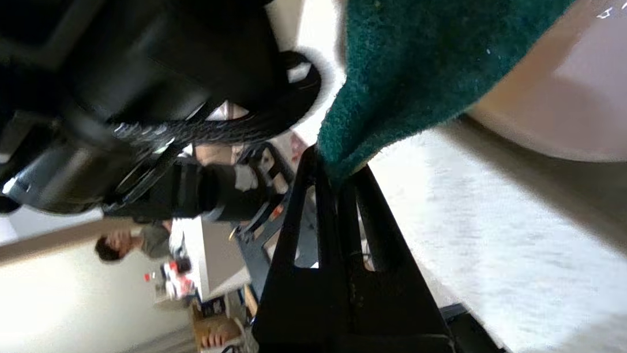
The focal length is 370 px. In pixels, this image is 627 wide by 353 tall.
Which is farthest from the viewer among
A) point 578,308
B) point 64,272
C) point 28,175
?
point 64,272

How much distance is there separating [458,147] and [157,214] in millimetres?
334

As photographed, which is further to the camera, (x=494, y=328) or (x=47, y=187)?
(x=494, y=328)

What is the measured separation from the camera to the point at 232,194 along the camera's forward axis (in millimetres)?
498

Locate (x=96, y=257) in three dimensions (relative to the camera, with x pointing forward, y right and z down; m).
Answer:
(3.313, -1.987, 0.738)

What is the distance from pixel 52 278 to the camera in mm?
3169

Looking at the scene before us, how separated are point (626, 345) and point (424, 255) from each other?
0.12 metres

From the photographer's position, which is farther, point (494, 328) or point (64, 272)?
point (64, 272)

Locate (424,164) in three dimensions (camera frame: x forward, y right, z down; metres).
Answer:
(0.250, 0.073, -0.008)

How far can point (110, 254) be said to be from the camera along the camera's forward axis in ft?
10.40

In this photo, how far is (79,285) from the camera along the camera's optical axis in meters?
3.33

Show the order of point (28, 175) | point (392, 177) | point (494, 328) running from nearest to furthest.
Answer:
point (28, 175)
point (494, 328)
point (392, 177)

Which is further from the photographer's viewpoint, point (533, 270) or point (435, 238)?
point (435, 238)

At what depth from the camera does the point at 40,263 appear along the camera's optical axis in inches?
120.52

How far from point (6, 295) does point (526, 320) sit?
4002 millimetres

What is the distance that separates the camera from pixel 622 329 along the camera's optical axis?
0.17 meters

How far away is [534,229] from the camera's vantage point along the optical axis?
0.629 ft

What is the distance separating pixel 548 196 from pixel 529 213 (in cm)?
1.2

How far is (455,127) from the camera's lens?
9.13 inches

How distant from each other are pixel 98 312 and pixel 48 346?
0.50m

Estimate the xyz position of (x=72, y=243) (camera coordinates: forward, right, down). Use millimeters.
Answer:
(3164, -2119, 587)

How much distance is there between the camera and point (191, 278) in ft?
5.51

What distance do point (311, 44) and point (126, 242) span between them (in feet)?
11.13
